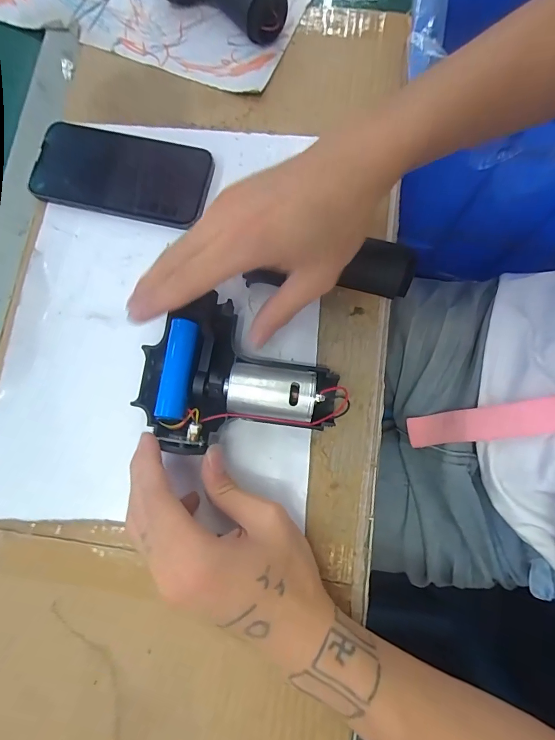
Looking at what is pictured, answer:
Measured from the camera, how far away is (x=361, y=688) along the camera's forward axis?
0.202 m

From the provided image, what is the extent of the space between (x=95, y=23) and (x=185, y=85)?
0.365 feet

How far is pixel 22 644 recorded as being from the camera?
0.831 feet

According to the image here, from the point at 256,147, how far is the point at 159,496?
289mm

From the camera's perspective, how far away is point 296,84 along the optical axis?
1.089 feet

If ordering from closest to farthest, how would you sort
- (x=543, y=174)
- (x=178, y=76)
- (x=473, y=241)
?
(x=178, y=76), (x=543, y=174), (x=473, y=241)

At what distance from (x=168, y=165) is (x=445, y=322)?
315 mm

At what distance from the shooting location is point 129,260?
30.4 cm

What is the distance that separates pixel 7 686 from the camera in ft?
0.814

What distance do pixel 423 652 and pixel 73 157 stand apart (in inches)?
37.66

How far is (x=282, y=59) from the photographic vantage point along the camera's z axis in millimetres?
336

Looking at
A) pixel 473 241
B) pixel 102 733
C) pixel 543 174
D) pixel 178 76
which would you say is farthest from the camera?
pixel 473 241

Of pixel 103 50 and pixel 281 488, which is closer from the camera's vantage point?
pixel 281 488

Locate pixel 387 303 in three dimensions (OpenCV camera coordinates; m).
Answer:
(0.087, -0.052, 0.296)

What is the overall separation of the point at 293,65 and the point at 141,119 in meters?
0.144

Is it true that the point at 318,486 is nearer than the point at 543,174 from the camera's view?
Yes

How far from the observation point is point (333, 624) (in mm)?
211

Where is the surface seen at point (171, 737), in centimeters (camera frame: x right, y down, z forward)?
(-6.8, 23.7, 24.1)

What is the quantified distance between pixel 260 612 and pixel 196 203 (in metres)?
0.289

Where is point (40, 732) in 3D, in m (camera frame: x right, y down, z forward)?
(-0.155, 0.237, 0.244)

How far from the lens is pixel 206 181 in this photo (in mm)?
304

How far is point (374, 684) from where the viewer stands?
0.202 m

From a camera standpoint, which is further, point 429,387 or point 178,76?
point 429,387
